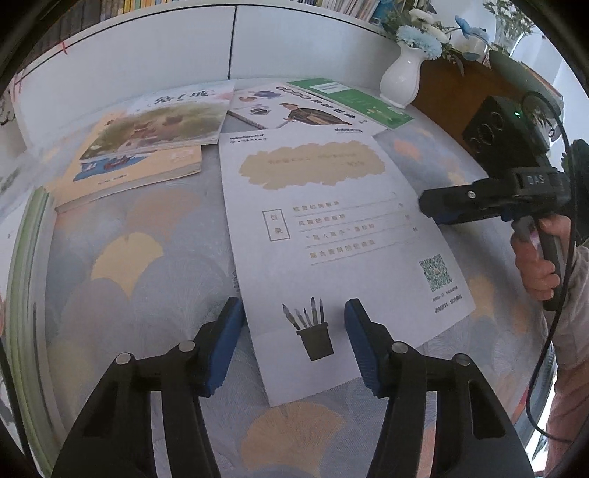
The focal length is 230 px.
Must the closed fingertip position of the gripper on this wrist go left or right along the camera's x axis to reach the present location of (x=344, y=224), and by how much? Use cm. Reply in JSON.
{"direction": "right", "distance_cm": 3.8}

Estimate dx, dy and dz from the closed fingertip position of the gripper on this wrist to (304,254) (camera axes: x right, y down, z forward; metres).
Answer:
(0.008, -0.029, 0.013)

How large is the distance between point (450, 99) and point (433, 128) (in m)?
0.147

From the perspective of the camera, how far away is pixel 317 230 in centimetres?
15.5

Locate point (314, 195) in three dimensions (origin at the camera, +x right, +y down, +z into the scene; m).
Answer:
(0.017, -0.039, 0.173)

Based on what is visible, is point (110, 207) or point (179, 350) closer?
point (179, 350)

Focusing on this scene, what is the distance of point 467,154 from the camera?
0.372 meters

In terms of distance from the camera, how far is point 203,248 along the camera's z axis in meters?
0.135

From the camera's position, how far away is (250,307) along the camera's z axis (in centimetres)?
12.0

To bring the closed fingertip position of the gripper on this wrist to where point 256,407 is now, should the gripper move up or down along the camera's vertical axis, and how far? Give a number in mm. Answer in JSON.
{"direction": "down", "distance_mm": 46}

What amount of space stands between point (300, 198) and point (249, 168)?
0.171 ft

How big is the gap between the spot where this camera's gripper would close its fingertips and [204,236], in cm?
7.0

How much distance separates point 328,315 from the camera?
124mm

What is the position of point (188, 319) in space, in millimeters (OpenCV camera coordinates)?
(-56, 41, 109)

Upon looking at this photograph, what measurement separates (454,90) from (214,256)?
66.7 cm

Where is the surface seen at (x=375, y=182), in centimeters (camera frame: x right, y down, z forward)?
(7.7, -5.8, 19.5)

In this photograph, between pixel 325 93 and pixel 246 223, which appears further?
pixel 325 93

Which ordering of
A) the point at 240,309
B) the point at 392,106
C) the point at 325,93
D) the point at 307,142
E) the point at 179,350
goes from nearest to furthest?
the point at 179,350, the point at 240,309, the point at 307,142, the point at 325,93, the point at 392,106

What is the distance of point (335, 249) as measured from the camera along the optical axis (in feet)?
0.488

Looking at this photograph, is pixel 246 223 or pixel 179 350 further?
pixel 246 223

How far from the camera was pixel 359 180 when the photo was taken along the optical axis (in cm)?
19.2

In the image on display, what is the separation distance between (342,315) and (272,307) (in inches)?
1.62

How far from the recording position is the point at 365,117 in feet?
0.997

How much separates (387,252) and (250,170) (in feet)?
0.414

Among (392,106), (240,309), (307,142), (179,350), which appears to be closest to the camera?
(179,350)

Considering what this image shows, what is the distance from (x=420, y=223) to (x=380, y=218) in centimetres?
4.4

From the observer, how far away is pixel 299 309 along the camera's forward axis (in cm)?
12.4
